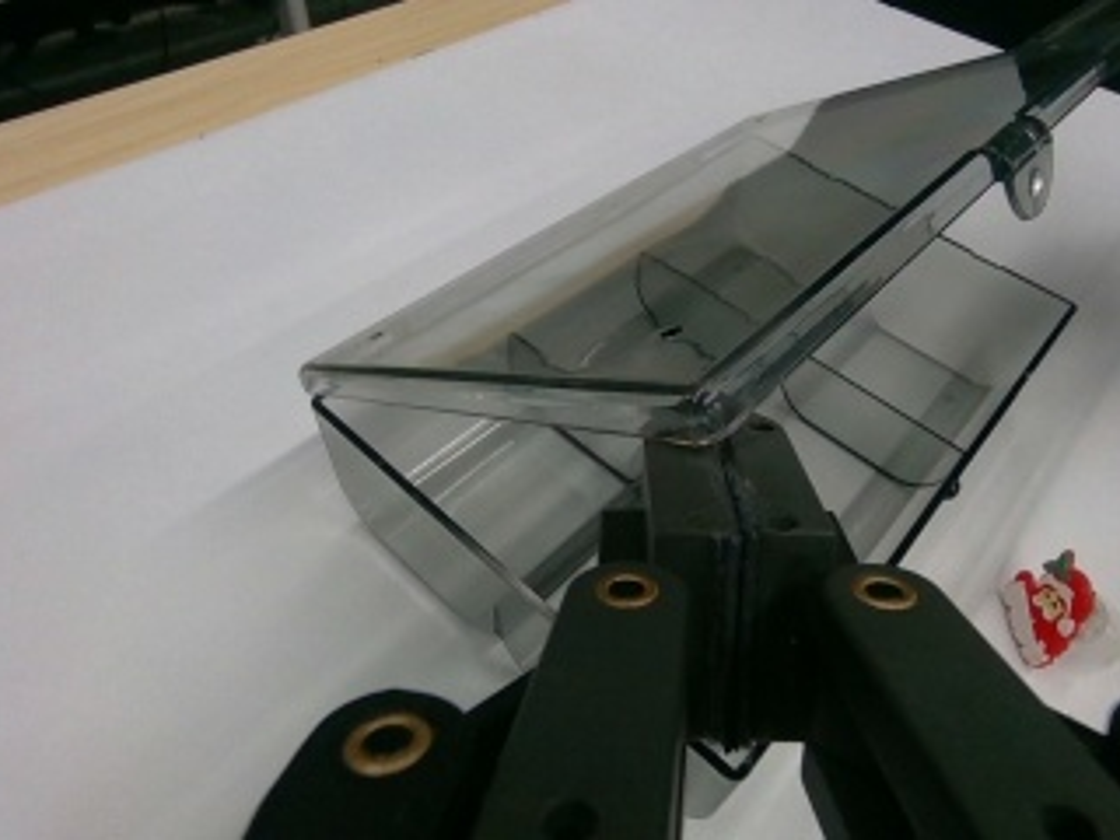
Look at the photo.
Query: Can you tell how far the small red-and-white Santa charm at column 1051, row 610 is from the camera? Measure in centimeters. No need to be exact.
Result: 19 cm.
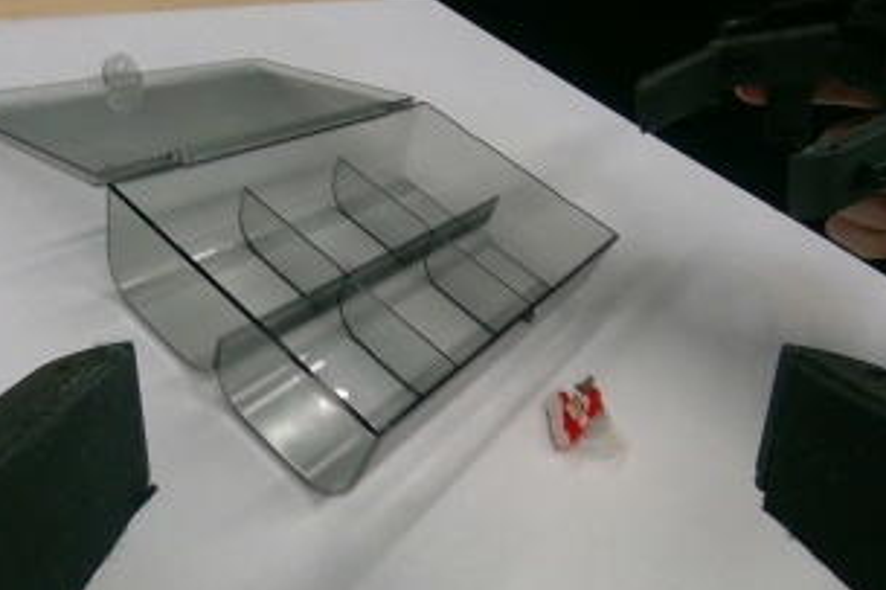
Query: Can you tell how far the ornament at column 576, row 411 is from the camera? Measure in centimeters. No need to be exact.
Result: 25 cm.
